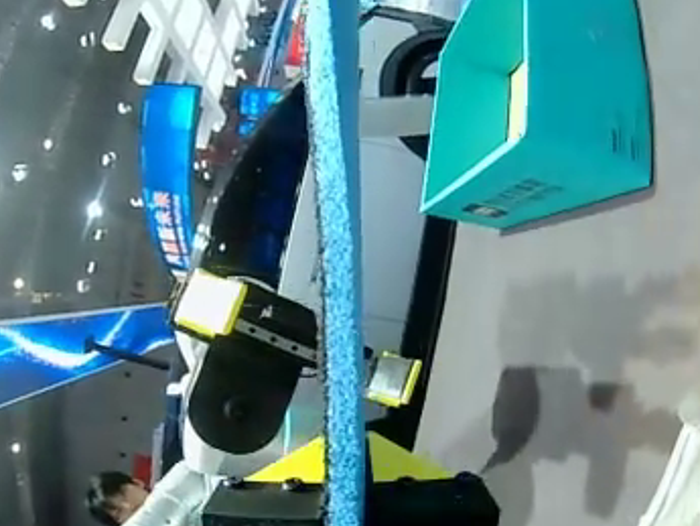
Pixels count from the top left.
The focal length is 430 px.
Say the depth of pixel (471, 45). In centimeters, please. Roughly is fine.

62 cm.

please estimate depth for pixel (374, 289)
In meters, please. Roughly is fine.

2.66 m.

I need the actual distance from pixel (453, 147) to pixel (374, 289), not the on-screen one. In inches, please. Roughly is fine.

80 in.

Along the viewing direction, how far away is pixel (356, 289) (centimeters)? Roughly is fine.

7 cm.

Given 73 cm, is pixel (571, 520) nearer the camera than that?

Yes.

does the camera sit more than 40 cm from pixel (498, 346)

Yes.

